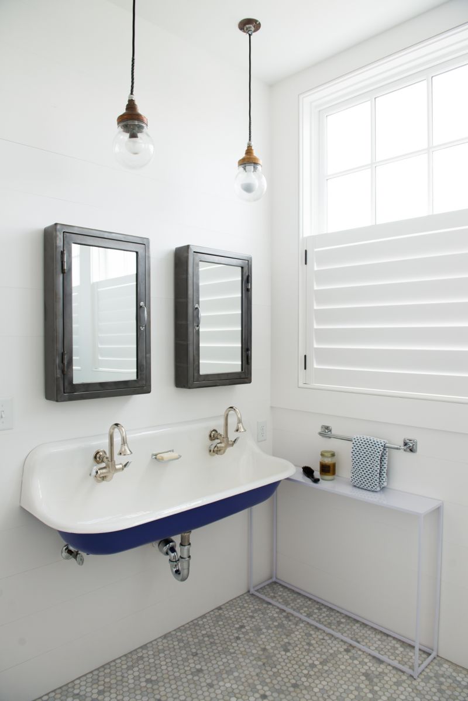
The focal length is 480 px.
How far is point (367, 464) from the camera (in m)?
2.197
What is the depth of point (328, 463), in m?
2.363
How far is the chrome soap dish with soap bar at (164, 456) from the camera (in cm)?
206.2
